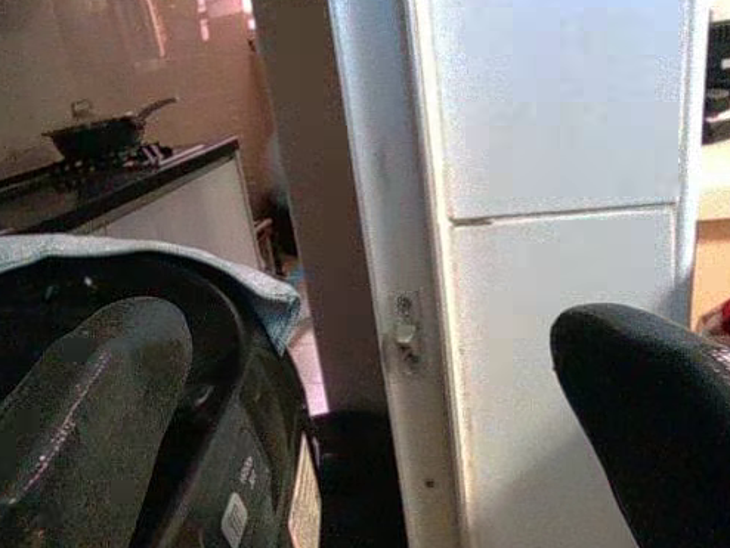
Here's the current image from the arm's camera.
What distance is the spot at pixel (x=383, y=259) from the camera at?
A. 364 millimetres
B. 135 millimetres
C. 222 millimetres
A
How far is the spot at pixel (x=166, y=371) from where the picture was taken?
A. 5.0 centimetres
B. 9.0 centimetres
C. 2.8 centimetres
B
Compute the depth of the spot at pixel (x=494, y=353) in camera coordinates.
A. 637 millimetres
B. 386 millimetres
B
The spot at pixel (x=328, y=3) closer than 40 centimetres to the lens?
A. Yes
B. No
A
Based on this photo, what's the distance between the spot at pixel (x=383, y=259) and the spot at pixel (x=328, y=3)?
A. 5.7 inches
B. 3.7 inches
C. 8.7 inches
A
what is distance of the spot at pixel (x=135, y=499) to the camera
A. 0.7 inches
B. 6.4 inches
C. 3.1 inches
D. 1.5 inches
C
